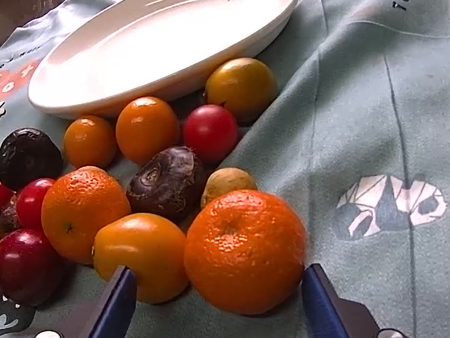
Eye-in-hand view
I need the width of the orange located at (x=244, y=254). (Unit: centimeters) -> I'd say 4.3 cm.
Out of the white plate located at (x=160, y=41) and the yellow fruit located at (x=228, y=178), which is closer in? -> I'd say the yellow fruit.
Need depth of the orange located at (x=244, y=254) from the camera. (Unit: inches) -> Approximately 4.4 in.
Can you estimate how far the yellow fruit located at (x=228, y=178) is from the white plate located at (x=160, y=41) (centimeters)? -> roughly 21.2 cm
